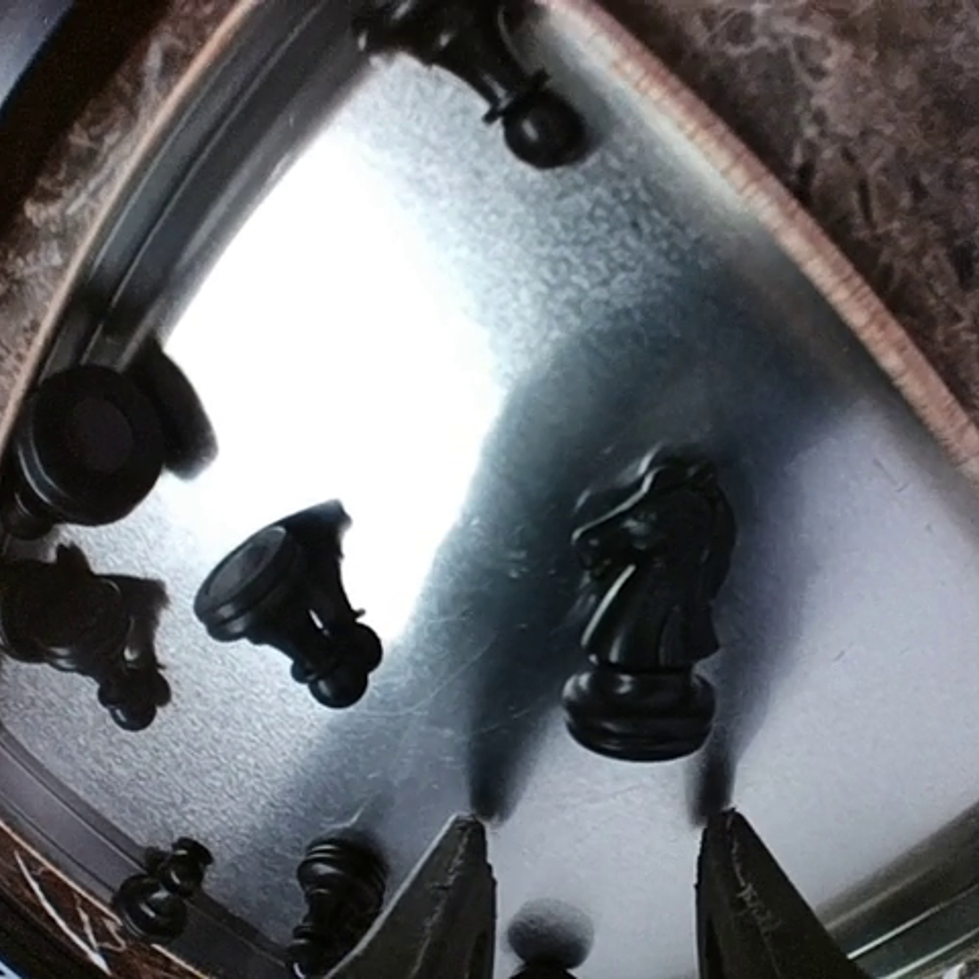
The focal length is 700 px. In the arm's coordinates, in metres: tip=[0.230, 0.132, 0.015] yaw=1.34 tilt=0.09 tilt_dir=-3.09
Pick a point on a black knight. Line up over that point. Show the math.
Black knight: at (647, 600)
Spot straight below the gripper: (596, 817)
Gap right in the picture ≈ 0.006 m
Gap up in the picture ≈ 0.045 m
Picture right, in the arm's axes = (cos(yaw), sin(yaw)) = (cos(1.34), sin(1.34)) = (0.229, 0.973)
Picture up, in the arm's axes = (-sin(yaw), cos(yaw)) = (-0.973, 0.229)
Move = gap right × picture right + gap up × picture up = 0.006 × (0.229, 0.973) + 0.045 × (-0.973, 0.229) = (-0.042, 0.016) m
Target = tip + move = (0.230, 0.132) + (-0.042, 0.016) = (0.188, 0.148) m
Distance to move = √((-0.042)² + 0.016²) = 0.045 m
Lined up already (within 0.02 m)? 0.045 ≥ 0.02, so no
